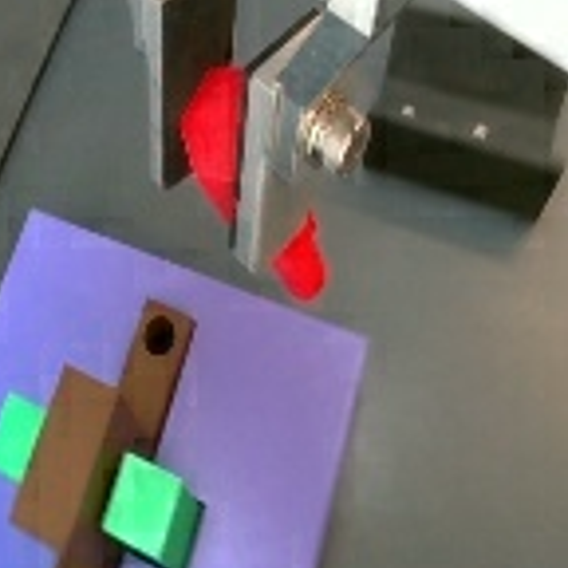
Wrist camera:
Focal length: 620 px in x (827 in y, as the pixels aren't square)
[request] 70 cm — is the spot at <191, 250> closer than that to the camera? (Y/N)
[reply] Y
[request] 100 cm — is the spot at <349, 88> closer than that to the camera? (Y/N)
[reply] Y
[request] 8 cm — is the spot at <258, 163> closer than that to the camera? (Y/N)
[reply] N
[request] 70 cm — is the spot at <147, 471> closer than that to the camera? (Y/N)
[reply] Y
